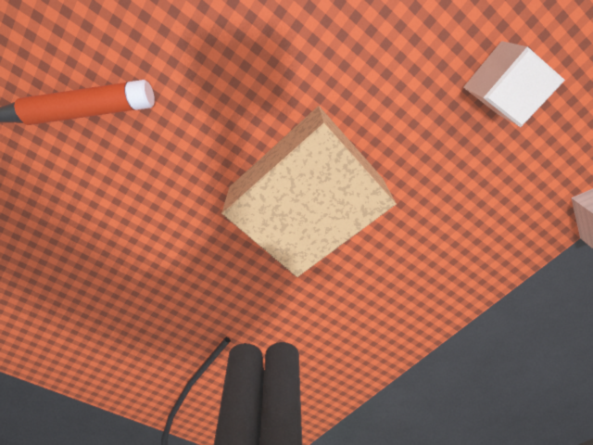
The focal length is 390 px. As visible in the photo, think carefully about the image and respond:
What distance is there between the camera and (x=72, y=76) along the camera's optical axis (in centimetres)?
19.1

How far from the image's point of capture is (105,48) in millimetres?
185

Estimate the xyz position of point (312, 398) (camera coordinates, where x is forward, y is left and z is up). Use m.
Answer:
(0.325, -0.014, -0.148)

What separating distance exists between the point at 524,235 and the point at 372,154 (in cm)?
11.7

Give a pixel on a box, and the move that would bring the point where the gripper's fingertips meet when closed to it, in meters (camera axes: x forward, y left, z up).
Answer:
(308, 195), offset (0.065, -0.016, 0.060)

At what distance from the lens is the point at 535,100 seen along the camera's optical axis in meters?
0.177

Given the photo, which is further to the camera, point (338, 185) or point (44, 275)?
point (44, 275)

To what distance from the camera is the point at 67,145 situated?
20.9 cm

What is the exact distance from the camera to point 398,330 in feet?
0.941

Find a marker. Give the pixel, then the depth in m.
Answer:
(79, 103), 0.185 m

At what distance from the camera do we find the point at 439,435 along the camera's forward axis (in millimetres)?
358

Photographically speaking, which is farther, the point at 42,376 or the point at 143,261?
the point at 42,376

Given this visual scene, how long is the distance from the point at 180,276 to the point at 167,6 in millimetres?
157

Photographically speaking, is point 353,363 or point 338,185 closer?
point 338,185

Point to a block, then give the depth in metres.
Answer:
[513, 82], 0.173 metres

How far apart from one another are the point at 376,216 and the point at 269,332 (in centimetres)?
13.5

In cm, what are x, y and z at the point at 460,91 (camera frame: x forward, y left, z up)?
(19.9, -8.4, 6.8)

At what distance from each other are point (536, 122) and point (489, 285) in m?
0.113

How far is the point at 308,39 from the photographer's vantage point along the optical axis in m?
0.185

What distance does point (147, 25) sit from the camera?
0.181 meters
